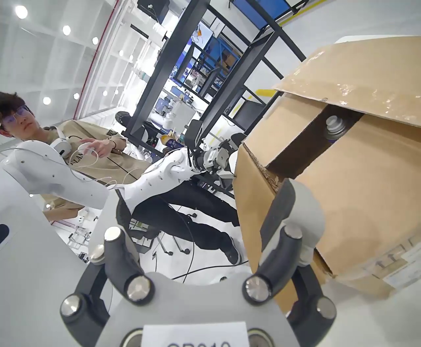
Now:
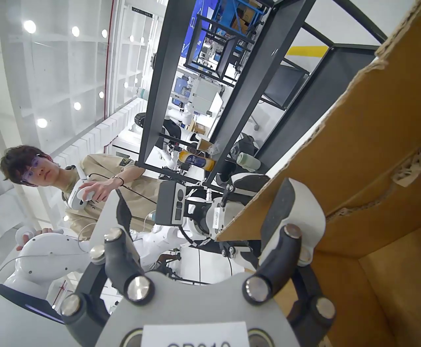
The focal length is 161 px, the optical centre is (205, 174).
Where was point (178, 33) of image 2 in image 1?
[179, 44]
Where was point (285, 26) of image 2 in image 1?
[252, 57]
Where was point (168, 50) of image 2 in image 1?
[172, 51]
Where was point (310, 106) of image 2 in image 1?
hidden
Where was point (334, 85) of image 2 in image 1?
hidden
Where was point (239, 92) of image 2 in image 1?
[216, 100]
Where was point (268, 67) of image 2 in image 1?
[239, 79]
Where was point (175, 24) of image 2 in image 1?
[180, 35]
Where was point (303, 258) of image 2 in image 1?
on the gripper
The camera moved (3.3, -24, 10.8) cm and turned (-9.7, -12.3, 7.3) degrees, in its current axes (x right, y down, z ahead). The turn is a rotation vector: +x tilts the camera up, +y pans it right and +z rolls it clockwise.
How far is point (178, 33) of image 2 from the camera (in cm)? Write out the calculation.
Same point in image 1: (179, 44)
Lens distortion: too large to triangulate
Depth: about 53.5 cm
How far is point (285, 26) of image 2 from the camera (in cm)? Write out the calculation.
Same point in image 1: (252, 57)
Lens distortion: too large to triangulate
Depth: about 46.1 cm
